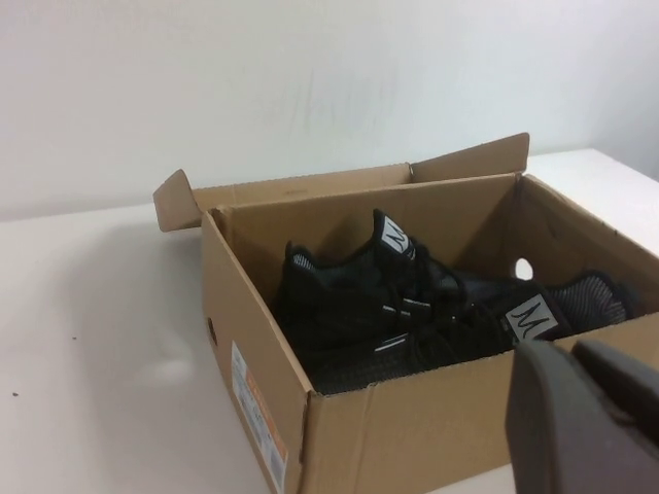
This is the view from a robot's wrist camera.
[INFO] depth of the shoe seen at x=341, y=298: 48.7 centimeters
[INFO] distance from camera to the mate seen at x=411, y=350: 46.6 centimeters
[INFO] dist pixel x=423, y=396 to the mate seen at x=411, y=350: 10.7 centimeters
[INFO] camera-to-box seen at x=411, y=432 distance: 37.7 centimeters
